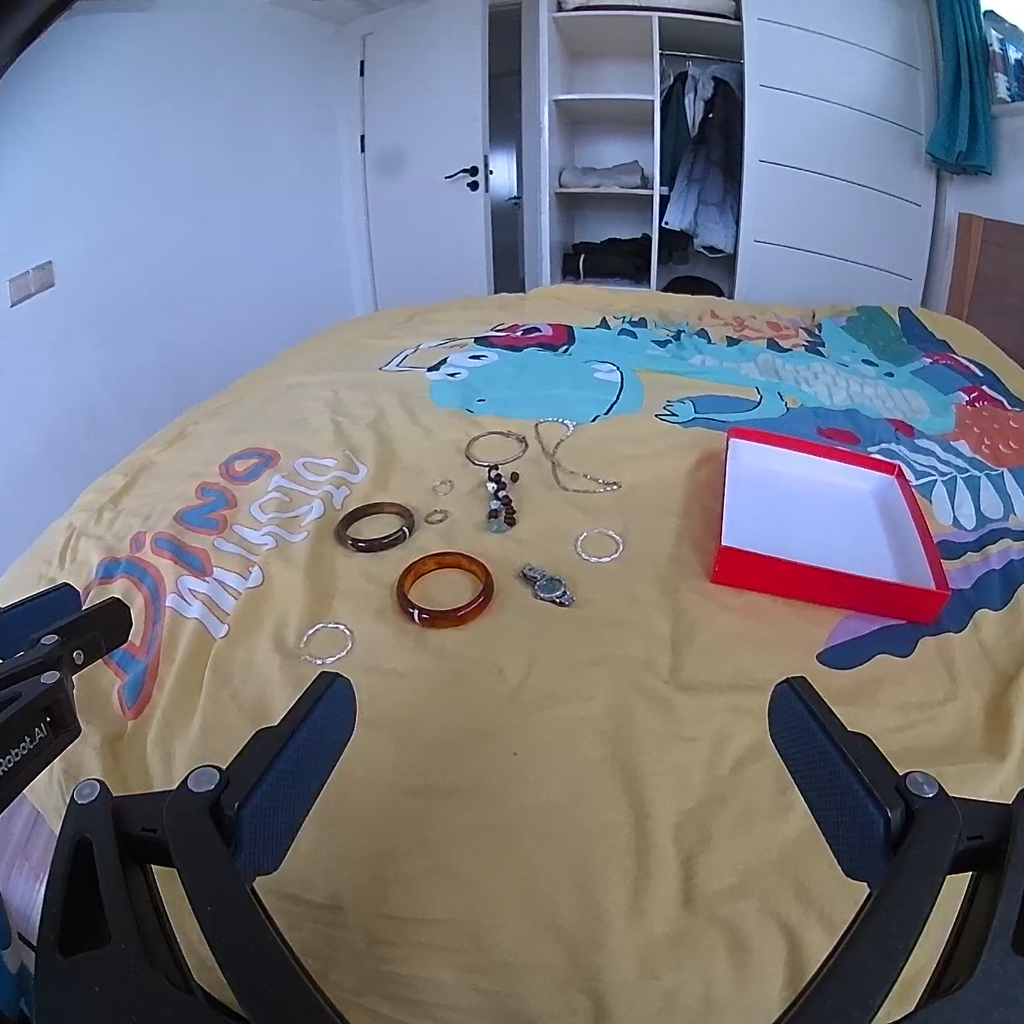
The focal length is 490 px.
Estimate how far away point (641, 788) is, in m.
0.239
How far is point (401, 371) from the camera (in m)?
0.751
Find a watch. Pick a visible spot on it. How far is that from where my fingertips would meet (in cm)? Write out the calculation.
Where the fingertips would meet: at (566, 671), depth ≈ 12.9 cm
Watch: at (549, 588), depth ≈ 36.7 cm
Ahead = object depth - fingertip depth = 36.7 - 12.9 = 23.8 cm
Right of the fingertips ≈ -1.1 cm
Down from the fingertips ≈ 0.3 cm
Straight-line distance = √(ahead² + right² + down²) = √(23.8² + (-1.1)² + 0.3²) = 23.8 cm
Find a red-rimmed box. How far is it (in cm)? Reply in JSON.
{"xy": [820, 524], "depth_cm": 42.2}
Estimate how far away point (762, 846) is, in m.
0.206
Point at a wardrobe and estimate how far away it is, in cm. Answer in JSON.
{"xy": [833, 179], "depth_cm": 110.4}
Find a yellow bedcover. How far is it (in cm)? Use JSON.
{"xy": [562, 819], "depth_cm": 22.4}
